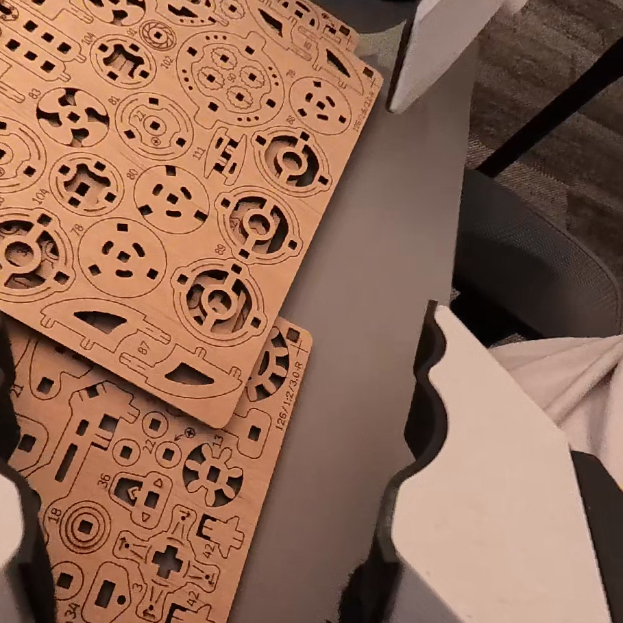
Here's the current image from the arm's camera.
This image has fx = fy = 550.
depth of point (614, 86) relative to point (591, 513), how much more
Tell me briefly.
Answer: Measured from the camera, point (614, 86) sits behind point (591, 513) by 173.0 cm.
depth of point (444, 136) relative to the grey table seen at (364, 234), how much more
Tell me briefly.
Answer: Measured from the camera, point (444, 136) sits behind the grey table seen at (364, 234) by 3.9 cm.
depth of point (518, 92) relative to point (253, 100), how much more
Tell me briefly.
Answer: Measured from the camera, point (518, 92) sits behind point (253, 100) by 138.5 cm.
